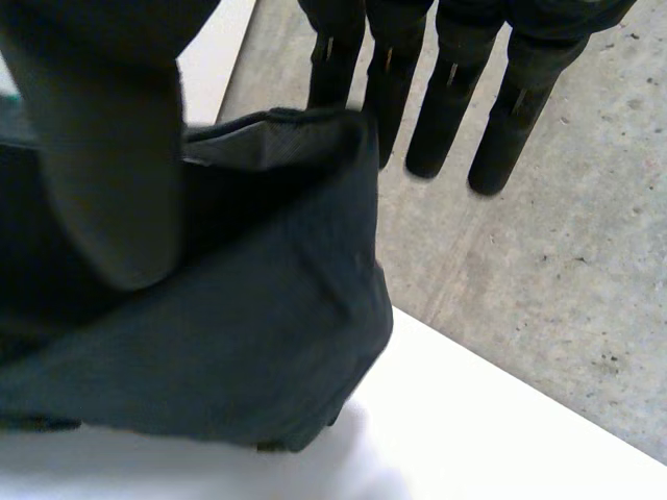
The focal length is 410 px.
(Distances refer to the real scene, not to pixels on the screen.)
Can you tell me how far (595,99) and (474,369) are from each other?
1.172 feet

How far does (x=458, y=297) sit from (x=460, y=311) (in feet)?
0.07

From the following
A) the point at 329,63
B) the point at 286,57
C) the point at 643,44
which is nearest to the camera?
the point at 329,63

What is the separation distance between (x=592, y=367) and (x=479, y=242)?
0.650 feet

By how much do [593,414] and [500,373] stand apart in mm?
108

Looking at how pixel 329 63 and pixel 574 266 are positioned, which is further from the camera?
pixel 574 266

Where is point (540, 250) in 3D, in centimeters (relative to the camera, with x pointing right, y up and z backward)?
(26.6, -0.5, -51.6)

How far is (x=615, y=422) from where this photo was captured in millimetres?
464

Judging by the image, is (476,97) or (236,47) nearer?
(476,97)

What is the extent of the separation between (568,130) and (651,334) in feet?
0.84

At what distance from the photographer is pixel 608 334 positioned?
0.47 meters

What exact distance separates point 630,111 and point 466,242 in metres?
0.24

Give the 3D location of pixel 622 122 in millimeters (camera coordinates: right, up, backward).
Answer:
(341, 145, -473)

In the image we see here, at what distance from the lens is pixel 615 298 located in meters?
0.47

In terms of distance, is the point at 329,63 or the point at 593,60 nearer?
the point at 329,63

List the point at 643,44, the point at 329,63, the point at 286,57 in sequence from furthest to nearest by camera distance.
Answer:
the point at 286,57, the point at 643,44, the point at 329,63

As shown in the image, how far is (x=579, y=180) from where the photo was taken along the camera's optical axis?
1.624 ft

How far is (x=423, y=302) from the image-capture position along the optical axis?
0.60 meters

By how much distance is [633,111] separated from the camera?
46.8 cm

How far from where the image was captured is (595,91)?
0.49 m

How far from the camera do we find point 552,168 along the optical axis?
20.18 inches

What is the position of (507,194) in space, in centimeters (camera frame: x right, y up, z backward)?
(23.4, 6.9, -54.1)

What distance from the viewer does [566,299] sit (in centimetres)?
49.7
